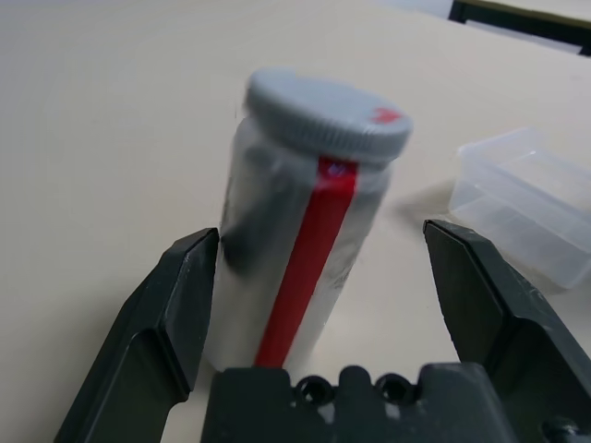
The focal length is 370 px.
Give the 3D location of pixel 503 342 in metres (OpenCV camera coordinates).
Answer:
(0.045, 0.026, 0.080)

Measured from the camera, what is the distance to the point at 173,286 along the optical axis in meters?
0.088

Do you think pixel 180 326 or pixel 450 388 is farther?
pixel 180 326

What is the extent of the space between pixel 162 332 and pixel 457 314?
7.6cm

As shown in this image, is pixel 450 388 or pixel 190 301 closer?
pixel 450 388

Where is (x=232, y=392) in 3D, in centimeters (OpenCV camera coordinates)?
(-1.1, 2.8, 6.1)

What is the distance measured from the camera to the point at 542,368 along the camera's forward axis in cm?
7.2

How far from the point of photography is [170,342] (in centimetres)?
8.1

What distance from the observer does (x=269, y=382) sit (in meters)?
0.062

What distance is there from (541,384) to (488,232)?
210mm

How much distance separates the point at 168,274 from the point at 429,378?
0.064m

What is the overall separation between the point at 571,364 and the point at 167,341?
0.080 m

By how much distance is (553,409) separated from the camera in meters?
0.068

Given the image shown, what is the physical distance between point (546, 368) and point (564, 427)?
1.3 cm

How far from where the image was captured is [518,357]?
0.078 meters

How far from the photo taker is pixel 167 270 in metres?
0.093

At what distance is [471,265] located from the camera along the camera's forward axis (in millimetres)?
93

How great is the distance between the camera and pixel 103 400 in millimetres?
65

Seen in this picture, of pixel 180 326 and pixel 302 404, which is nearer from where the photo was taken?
pixel 302 404

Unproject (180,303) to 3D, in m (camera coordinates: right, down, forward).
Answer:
(-0.029, 0.020, 0.089)
